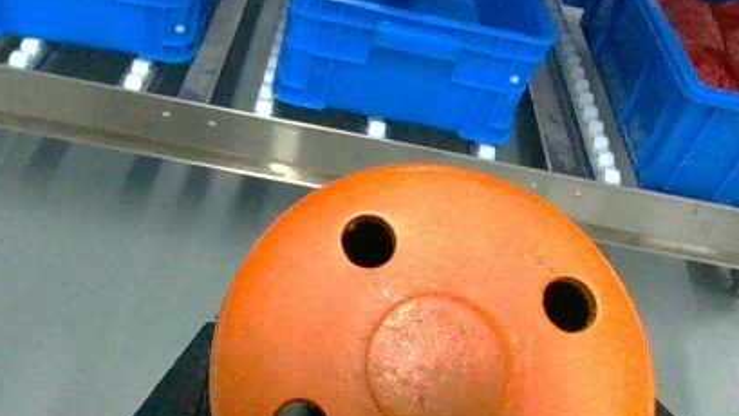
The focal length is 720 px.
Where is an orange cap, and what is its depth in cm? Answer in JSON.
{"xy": [434, 364], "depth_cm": 6.9}
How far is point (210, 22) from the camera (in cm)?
106.4
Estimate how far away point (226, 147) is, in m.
0.911
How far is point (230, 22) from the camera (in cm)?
102.7
